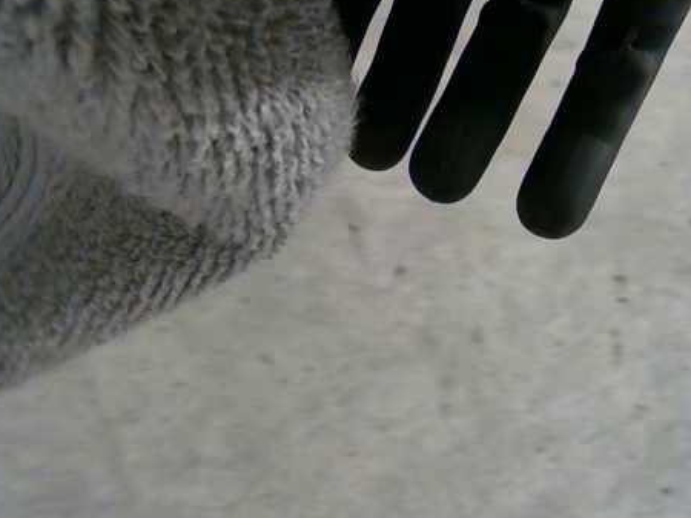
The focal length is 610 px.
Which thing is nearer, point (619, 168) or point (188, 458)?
point (188, 458)

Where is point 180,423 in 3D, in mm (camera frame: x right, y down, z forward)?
(-144, 144, 547)

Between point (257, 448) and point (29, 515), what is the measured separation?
0.19 m

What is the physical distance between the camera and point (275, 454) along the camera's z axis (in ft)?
1.87

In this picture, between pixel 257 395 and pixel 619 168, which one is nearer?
pixel 257 395

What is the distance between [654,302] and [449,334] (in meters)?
0.26

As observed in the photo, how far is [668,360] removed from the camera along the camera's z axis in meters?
0.69

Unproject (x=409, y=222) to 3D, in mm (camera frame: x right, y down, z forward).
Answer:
(64, -37, 601)

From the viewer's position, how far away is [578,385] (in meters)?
0.66

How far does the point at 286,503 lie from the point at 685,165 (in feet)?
1.90

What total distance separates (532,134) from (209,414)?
16.87 inches

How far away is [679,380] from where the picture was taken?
2.282 ft

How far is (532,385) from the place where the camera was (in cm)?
64.2

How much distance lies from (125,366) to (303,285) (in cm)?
16.9

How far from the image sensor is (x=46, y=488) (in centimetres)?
52.0

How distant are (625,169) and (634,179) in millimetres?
16

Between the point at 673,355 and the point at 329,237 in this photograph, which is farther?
the point at 673,355

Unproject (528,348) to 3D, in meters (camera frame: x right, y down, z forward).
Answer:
(0.194, 0.094, 0.640)

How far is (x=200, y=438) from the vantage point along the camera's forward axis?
55.2 centimetres

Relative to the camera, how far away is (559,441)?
65.2 centimetres

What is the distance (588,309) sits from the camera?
66.0 cm
